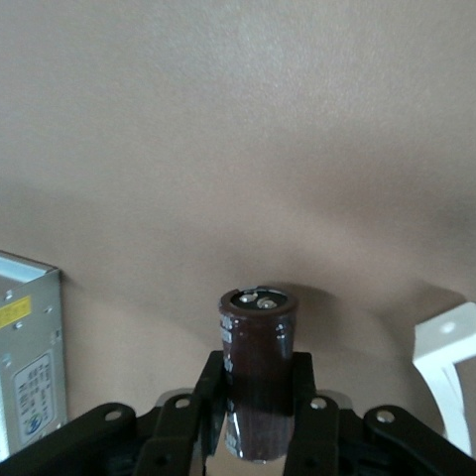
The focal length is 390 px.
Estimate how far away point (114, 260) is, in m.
0.19
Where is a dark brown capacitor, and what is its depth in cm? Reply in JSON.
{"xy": [258, 367], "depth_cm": 13.5}
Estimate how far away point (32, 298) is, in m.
0.19
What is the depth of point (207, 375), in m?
0.14
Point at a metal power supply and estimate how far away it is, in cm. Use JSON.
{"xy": [2, 357], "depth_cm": 17.8}
